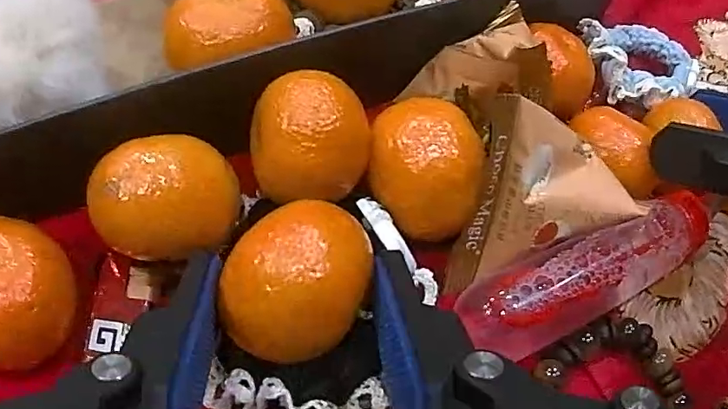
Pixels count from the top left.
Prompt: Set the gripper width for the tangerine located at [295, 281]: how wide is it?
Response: 30 mm wide.

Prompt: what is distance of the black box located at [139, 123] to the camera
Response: About 136 mm.

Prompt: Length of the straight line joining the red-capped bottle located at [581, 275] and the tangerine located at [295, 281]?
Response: That's roughly 80 mm.

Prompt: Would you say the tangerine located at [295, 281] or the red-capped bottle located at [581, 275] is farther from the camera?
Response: The red-capped bottle, it's more distant.

